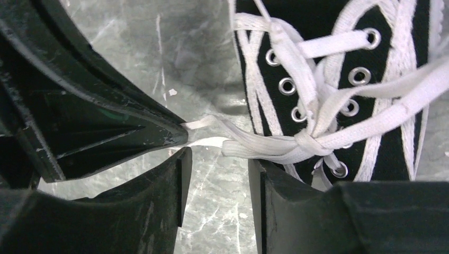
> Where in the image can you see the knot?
(307, 143)
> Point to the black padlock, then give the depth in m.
black padlock not found
